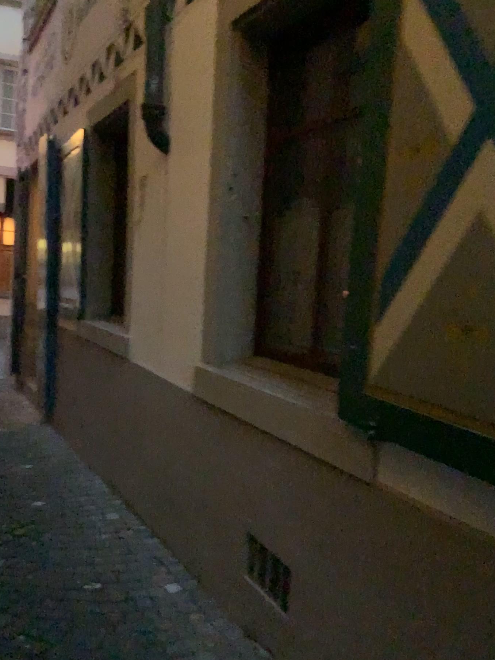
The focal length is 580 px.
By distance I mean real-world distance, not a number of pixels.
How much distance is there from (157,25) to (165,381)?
6.44 ft

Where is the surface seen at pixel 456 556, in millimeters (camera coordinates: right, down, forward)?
(514, 558, 1441)

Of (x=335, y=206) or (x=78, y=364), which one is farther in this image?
(x=78, y=364)

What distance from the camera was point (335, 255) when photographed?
2.33 metres

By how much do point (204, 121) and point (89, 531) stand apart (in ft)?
7.31

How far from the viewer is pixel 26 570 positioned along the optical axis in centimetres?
274

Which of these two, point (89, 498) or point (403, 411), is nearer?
point (403, 411)

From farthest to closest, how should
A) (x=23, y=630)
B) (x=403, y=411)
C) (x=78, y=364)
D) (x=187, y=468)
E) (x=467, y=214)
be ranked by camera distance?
(x=78, y=364) > (x=187, y=468) > (x=23, y=630) > (x=403, y=411) > (x=467, y=214)

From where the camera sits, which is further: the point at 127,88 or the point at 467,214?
the point at 127,88

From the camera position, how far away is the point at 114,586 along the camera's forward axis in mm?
2599

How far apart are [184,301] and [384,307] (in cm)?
154

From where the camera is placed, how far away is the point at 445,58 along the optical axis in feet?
4.68

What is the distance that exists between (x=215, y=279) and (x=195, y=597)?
1.40 metres

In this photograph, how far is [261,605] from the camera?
7.33 ft

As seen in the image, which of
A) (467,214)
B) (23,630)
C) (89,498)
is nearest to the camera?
(467,214)

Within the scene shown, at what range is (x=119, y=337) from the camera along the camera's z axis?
13.4 ft

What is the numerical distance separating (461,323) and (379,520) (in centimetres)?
66

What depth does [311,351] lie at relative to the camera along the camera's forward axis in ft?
8.04

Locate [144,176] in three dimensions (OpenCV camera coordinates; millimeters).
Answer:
(-641, -954, 3598)

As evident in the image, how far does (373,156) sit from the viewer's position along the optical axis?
165 cm

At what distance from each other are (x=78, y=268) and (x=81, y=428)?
1.30 metres

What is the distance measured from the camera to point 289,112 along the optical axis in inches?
115

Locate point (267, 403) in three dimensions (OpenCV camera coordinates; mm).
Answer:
(75, 279, 2224)
